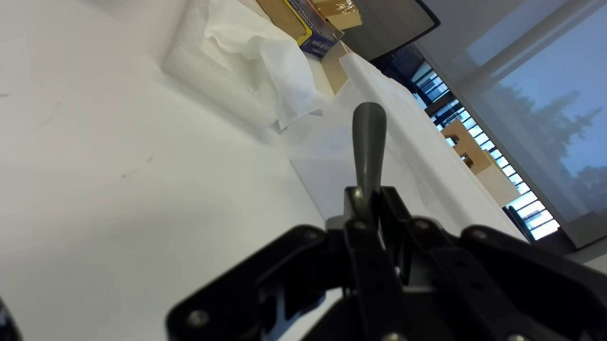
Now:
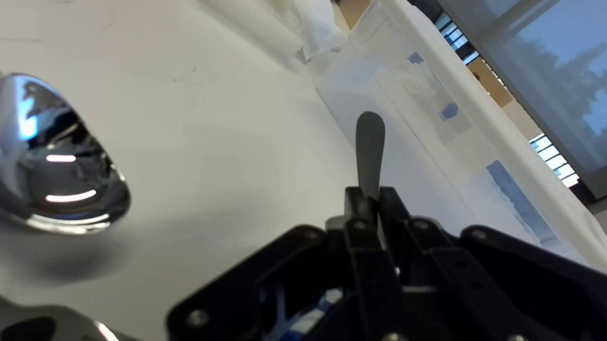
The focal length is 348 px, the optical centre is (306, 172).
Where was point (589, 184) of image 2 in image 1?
[569, 233]
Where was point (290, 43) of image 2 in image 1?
[264, 116]
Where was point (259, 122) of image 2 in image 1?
[220, 213]
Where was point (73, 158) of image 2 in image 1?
out of view
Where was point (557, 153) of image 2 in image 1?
[535, 199]
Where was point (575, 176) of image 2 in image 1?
[555, 223]
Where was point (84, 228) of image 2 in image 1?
out of view
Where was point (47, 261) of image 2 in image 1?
out of view
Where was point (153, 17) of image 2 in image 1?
[109, 102]
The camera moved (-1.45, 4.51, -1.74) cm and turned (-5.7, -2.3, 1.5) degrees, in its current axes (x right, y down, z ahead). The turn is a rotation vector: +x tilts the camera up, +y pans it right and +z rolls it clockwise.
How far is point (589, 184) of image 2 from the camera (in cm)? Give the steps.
Same point in image 1: (569, 233)
Lens distortion: small
Corrected for the turn = (569, 233) rotated by (5.7, 2.3, -1.5) degrees = (589, 192)
Disparity in y = 192 − 184 = 8 px, too small to triangulate
Depth by eye ≈ 235.8 cm
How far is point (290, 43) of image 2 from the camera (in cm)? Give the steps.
Same point in image 1: (264, 116)
Lens distortion: small
Corrected for the turn = (264, 116) rotated by (5.7, 2.3, -1.5) degrees = (275, 81)
Disparity in y = 81 − 43 = 38 px
Pixels from centre = 81 − 172 = -91 px
Depth = (focal length × move down − pixels from centre × move ahead) / disparity = (348 × 4.51 − (-91) × (-1.74)) / 38 = (1569.48 − 158.34) / 38 = 1411.14 / 38 = 37.1 cm
